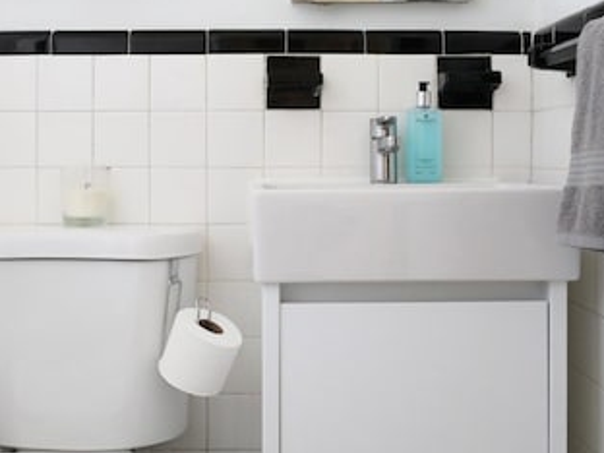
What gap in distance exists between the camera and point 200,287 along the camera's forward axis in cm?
179

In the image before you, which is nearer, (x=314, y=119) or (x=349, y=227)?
(x=349, y=227)

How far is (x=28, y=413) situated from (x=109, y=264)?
31 centimetres

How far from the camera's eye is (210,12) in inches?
69.1

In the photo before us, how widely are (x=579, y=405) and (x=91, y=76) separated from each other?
1169mm

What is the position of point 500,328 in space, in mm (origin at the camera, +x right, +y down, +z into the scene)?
(321, 163, 1410)

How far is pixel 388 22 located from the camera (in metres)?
1.78

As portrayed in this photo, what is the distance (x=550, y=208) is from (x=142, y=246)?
71 centimetres

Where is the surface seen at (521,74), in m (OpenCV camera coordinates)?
(0.47, -0.32, 1.80)

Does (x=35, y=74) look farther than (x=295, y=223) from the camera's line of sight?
Yes

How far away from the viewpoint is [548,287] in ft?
4.66

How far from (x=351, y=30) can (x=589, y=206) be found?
77cm

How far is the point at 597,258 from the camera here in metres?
1.53

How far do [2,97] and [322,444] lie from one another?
0.97 m

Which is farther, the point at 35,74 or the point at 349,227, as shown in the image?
the point at 35,74

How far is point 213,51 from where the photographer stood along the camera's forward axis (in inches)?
69.0

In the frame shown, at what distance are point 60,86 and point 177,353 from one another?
653 millimetres

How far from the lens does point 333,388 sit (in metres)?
1.40

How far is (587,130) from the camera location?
3.89 ft

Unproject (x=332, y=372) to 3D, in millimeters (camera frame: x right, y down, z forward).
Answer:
(47, 236, 1398)

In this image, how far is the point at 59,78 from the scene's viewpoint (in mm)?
1739
